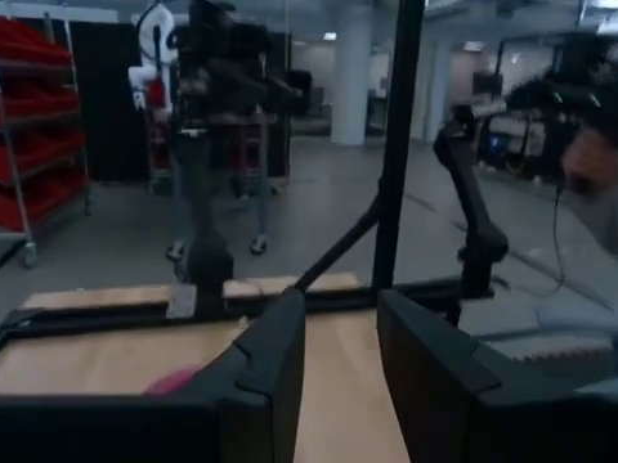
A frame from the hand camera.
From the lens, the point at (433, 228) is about 359.1 cm away.
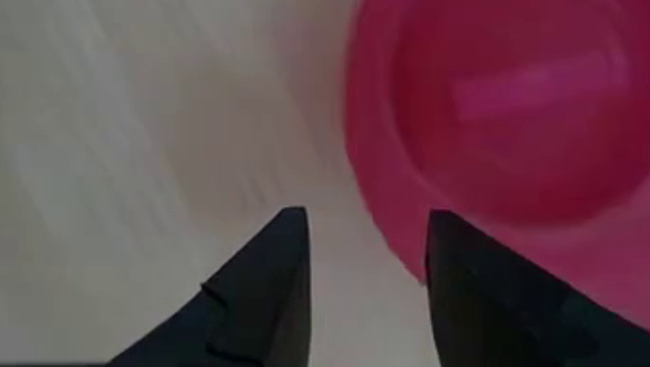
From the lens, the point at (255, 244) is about 8.8 cm away.
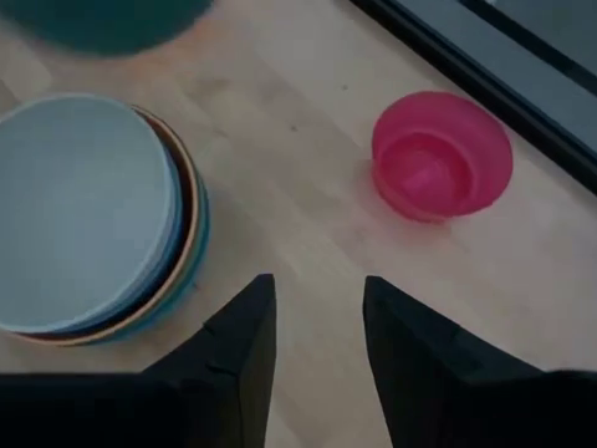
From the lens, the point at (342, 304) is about 33.9 cm away.
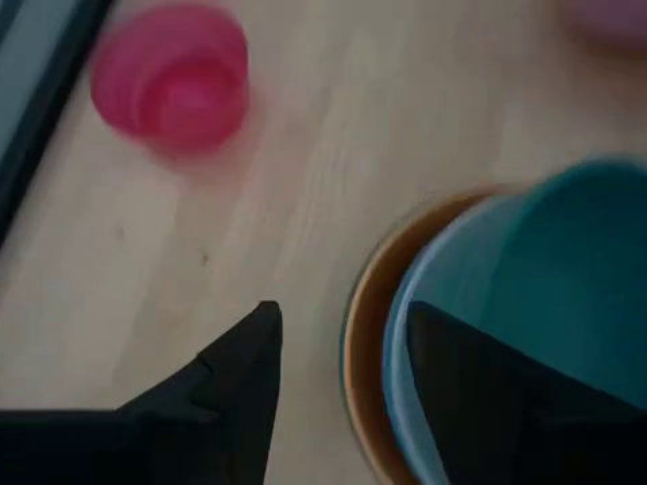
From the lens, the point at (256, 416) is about 7.6 cm away.
